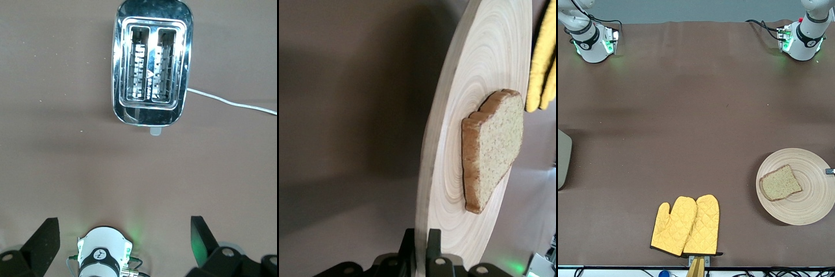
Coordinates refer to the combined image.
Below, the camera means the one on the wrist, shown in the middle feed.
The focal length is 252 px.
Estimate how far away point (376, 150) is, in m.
0.234
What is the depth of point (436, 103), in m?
0.129
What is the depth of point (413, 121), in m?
0.266
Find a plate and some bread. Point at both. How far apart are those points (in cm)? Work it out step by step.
Plate: pixel (488, 78), depth: about 25.7 cm
Bread: pixel (493, 149), depth: about 27.4 cm
Offset across the image: about 7.3 cm
Depth offset = 27.4 - 25.7 = 1.7 cm
Total distance = sqrt(offset across the image^2 + depth offset^2) = sqrt(7.3^2 + 1.7^2) = 7.5 cm
